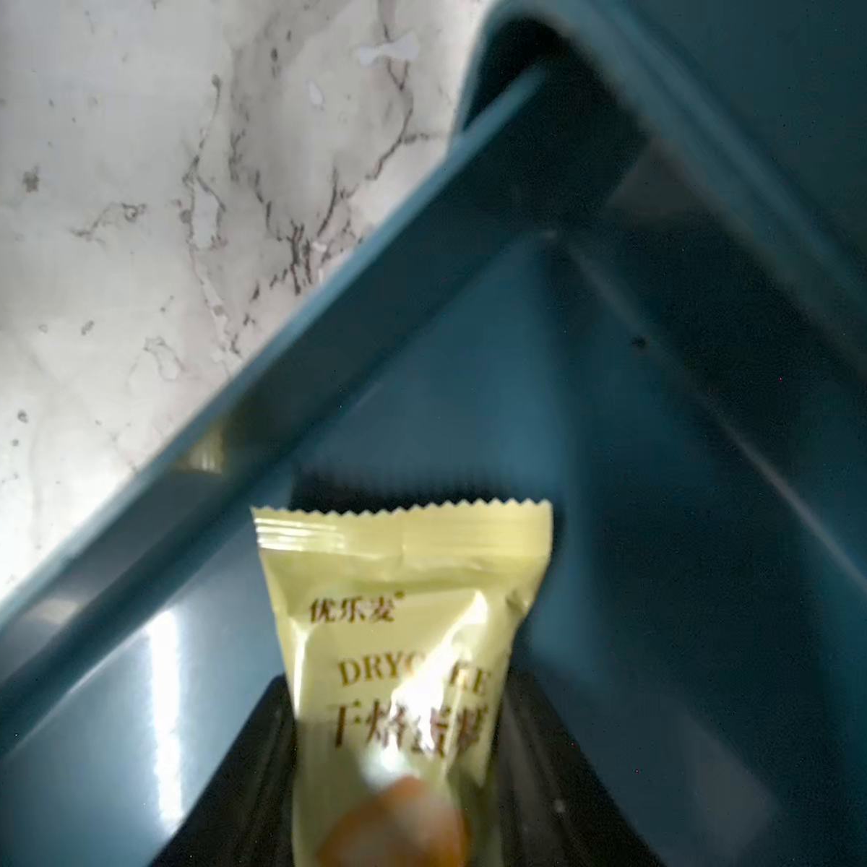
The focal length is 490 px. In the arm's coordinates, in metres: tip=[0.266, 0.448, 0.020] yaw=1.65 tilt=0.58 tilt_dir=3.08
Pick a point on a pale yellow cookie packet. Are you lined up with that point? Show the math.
Pale yellow cookie packet: at (400, 594)
Where the gripper would land: (389, 708)
Offset right in the image ≈ 0.001 m
Offset up in the image ≈ 0.023 m
Image right, in the arm's axes = (cos(yaw), sin(yaw)) = (cos(1.65), sin(1.65)) = (-0.079, 0.997)
Image up, in the arm's axes = (-sin(yaw), cos(yaw)) = (-0.997, -0.079)
Move = offset right * image right + offset up * image up = 0.001 * (-0.079, 0.997) + 0.023 * (-0.997, -0.079) = (-0.023, -0.001) m
Target = tip + move = (0.266, 0.448) + (-0.023, -0.001) = (0.243, 0.447) m
Length of the move = sqrt((-0.023)^2 + (-0.001)^2) = 0.023 m
Lined up (within 0.02 m)? 0.023 >= 0.02, so no
